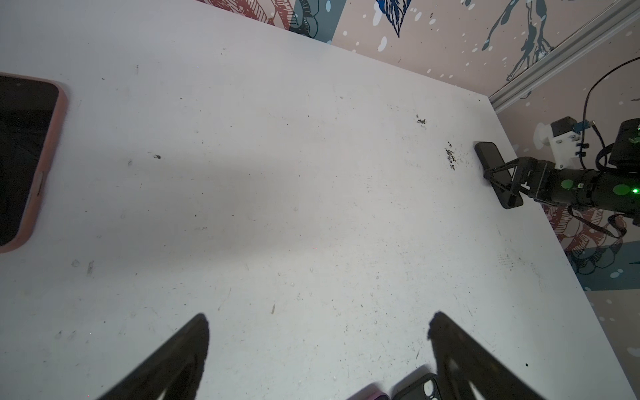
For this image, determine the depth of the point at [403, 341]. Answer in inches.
The depth is 10.8 inches.
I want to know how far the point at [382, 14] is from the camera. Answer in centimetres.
43.0 centimetres or so.
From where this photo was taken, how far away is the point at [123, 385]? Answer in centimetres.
It's roughly 6.0 centimetres from the lens.
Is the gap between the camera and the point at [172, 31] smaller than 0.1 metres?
No
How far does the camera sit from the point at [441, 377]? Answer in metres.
Somewhere near 0.088 metres.
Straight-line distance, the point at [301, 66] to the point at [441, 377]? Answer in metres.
~0.408 metres
